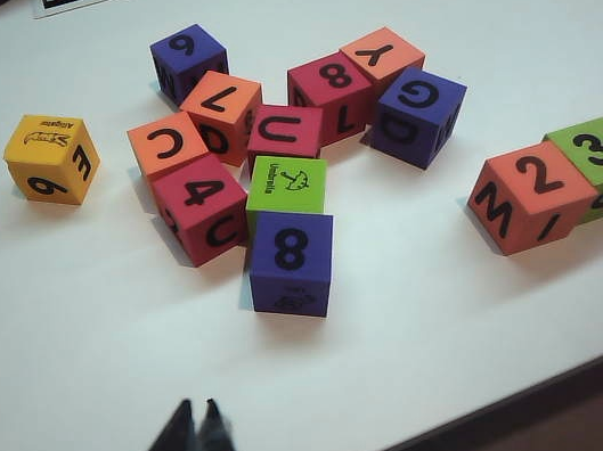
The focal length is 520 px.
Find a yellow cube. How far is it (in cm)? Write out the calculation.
Location: (51, 156)
Endpoints: (5, 154), (98, 163)
Span in the image = √((98 − 5)² + (163 − 154)²) = 93 px
Physical span ≈ 7.4 cm
Depth = focal length × physical span ÷ span in the image = 520 × 7.4 ÷ 93 = 41.4 cm
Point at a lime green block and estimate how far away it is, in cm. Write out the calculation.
Location: (285, 183)
Endpoints: (248, 194), (324, 199)
Span in the image = √((324 − 248)² + (199 − 194)²) = 76 px
Physical span ≈ 5.2 cm
Depth = focal length × physical span ÷ span in the image = 520 × 5.2 ÷ 76 = 35.6 cm
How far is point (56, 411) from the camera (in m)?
0.33
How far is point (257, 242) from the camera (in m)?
0.33
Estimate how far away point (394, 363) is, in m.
0.33
